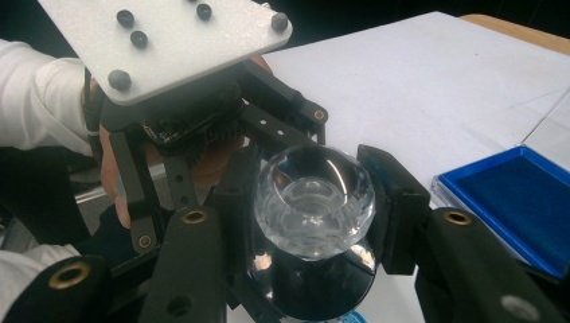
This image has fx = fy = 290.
**Let me know how far beyond the spot at column 273, row 109 the spot at column 457, row 155 sits along the viewing direction. Give it in m. Number only.**
0.108

**Which is at less depth: the spot at column 473, row 26 or the spot at column 323, row 123?**
spot at column 323, row 123

**Distance, the spot at column 148, row 34 to the spot at column 273, row 109, in m? Number only.**
0.074

**The spot at column 148, row 34 or the spot at column 153, row 150, farther from camera?**
spot at column 153, row 150

**Can you tell how far the spot at column 395, row 109 is from the camera, in m? Number only.**
0.318

